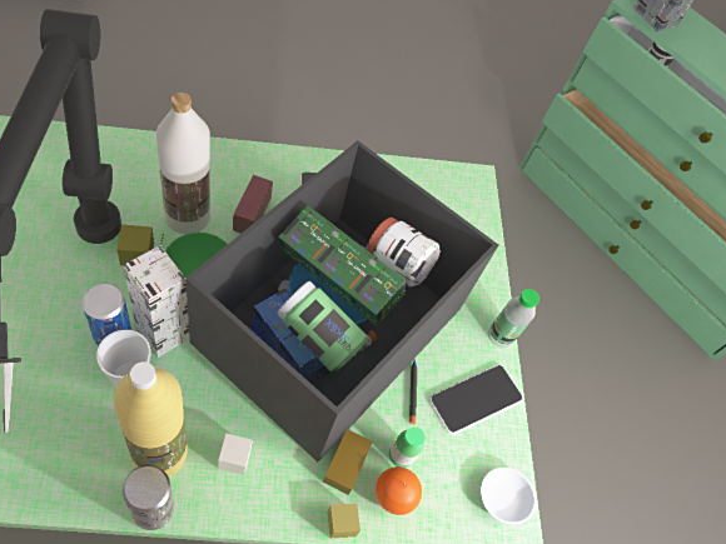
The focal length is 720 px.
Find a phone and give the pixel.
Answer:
(476, 399)

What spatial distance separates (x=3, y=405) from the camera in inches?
43.59

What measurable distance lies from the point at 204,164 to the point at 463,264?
47.5 centimetres

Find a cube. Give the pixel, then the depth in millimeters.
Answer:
[343, 520], 1075 millimeters

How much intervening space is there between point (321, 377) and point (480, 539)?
359 millimetres

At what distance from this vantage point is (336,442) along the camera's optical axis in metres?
1.17

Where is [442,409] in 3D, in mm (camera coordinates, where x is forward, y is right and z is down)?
(1235, 134, 234)

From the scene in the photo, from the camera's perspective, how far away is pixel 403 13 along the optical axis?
2.79 meters

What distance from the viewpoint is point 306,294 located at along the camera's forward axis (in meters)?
1.09

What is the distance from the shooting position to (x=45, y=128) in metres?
0.94

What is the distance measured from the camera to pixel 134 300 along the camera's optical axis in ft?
3.66

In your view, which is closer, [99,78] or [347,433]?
[347,433]

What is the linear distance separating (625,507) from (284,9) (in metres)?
2.03

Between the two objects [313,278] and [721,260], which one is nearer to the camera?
[313,278]

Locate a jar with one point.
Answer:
[403, 250]

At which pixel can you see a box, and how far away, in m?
(158,300), 1.050 m

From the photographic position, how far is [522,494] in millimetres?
1182

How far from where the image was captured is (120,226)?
1.31m

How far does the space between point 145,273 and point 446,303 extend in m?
0.46

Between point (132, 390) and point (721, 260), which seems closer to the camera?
point (132, 390)

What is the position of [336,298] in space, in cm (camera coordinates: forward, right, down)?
(124.0, -4.7, 4.6)
